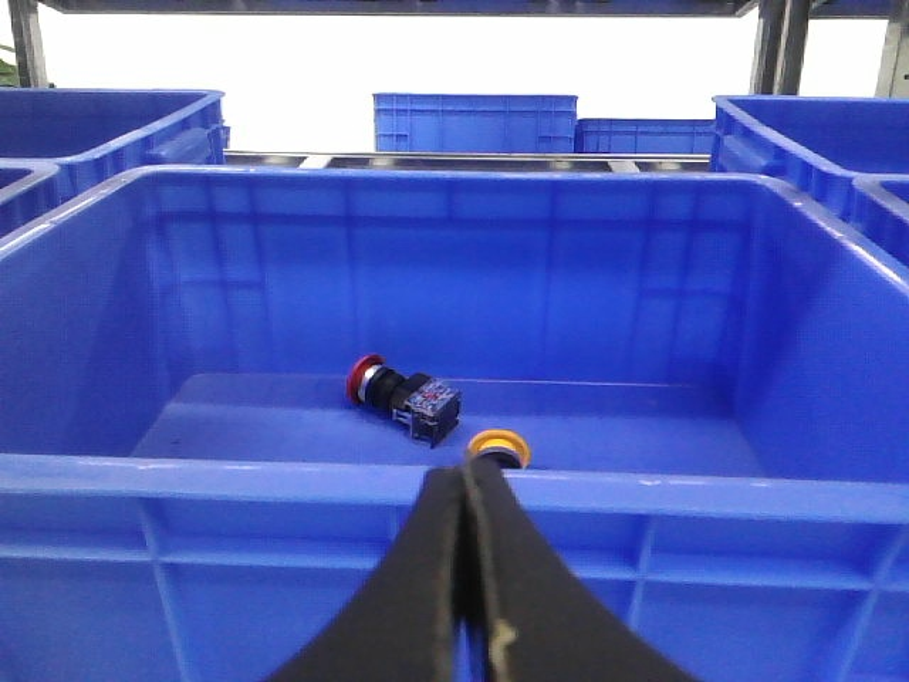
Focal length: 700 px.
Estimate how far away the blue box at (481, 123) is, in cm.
146.7
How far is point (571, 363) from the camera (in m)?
0.519
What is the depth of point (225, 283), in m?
0.504
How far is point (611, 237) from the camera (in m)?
0.475
